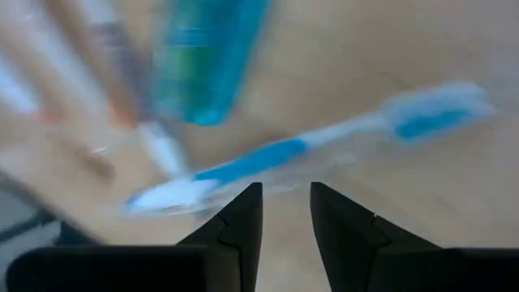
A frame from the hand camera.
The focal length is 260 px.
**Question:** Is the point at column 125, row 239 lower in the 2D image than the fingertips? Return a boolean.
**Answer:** True

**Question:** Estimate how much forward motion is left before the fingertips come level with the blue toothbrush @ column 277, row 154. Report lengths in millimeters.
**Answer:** 29

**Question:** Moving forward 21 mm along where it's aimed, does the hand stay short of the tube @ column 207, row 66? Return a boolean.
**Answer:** True

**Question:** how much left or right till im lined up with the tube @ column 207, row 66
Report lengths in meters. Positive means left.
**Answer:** 0.036

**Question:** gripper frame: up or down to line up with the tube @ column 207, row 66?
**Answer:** up

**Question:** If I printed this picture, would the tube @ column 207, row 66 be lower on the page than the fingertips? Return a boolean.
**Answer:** False

